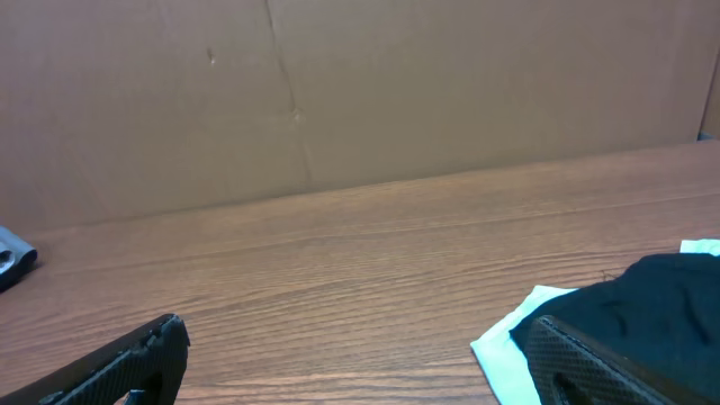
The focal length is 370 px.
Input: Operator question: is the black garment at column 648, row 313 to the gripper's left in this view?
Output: no
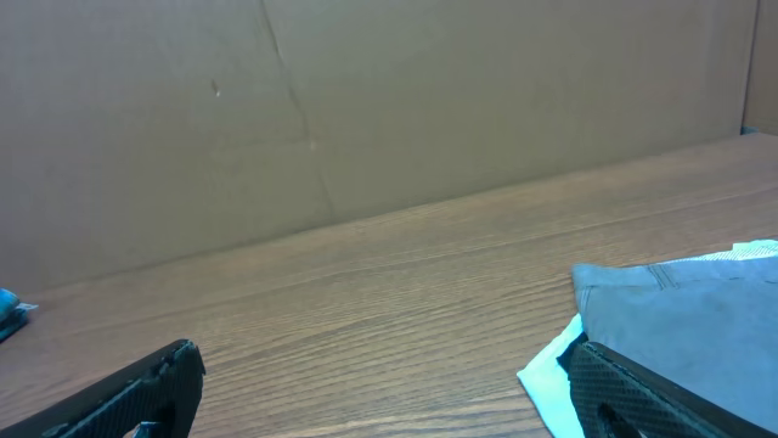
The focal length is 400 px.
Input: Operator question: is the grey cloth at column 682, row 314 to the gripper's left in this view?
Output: no
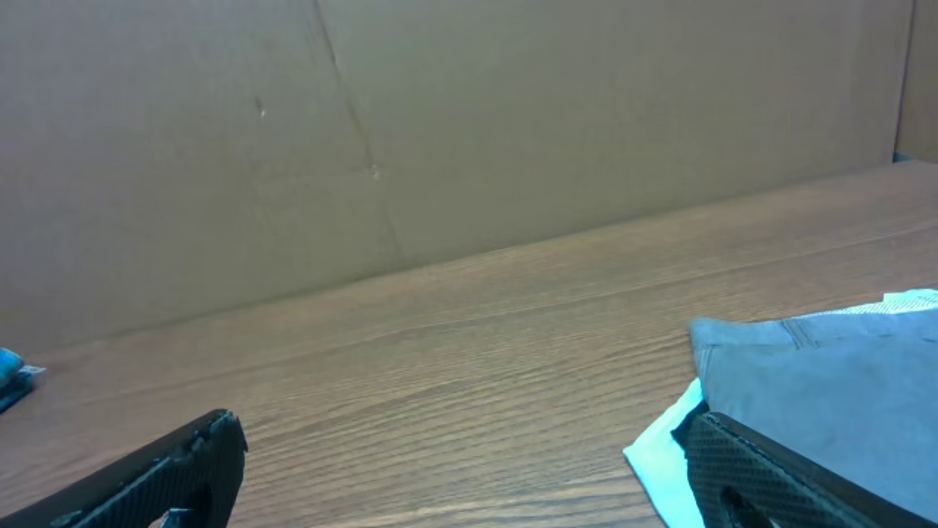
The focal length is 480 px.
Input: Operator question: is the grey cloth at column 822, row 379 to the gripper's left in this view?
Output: no
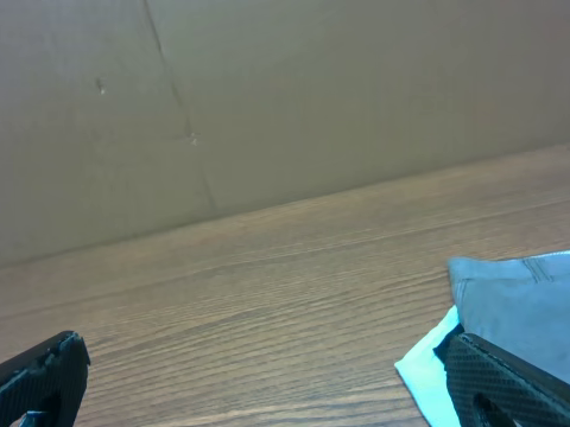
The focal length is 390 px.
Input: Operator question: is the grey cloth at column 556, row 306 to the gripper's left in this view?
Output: no
